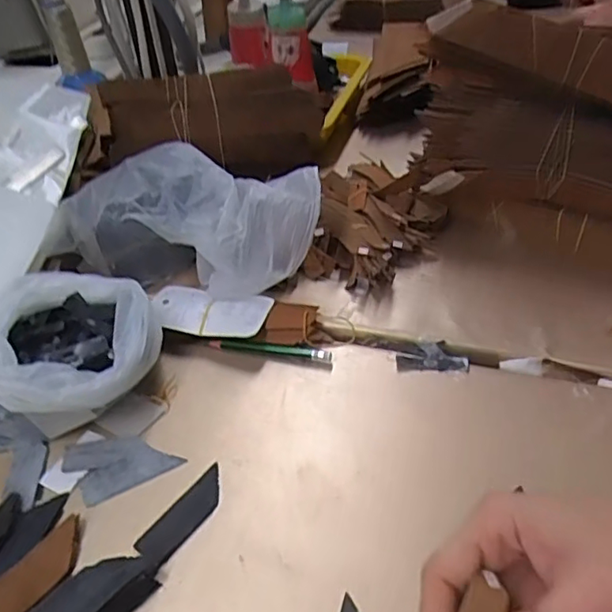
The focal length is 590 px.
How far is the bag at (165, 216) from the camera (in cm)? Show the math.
Opposite edges: (64, 201), (310, 245)
Physical span parallel to the image plane ≈ 22.0 cm
Span in the image = √((310 - 64)² + (245 - 201)²) = 250 px
Depth = focal length · physical span / span in the image = 590 · 22.0 / 250 = 51.9 cm
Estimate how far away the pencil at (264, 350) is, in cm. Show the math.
Opposite edges: (210, 342), (331, 358)
Physical span parallel to the image plane ≈ 9.6 cm
Span in the image = √((331 - 210)² + (358 - 342)²) = 122 px
Depth = focal length · physical span / span in the image = 590 · 9.6 / 122 = 46.4 cm
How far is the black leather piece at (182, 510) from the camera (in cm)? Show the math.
Opposite edges: (218, 467), (136, 550)
Physical span parallel to the image plane ≈ 7.2 cm
Span in the image = √((218 - 136)² + (550 - 467)²) = 117 px
Depth = focal length · physical span / span in the image = 590 · 7.2 / 117 = 36.3 cm
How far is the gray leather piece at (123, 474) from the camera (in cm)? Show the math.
Opposite edges: (84, 504), (184, 458)
Physical span parallel to the image plane ≈ 7.4 cm
Span in the image = √((184 - 84)² + (504 - 458)²) = 110 px
Depth = focal length · physical span / span in the image = 590 · 7.4 / 110 = 39.7 cm
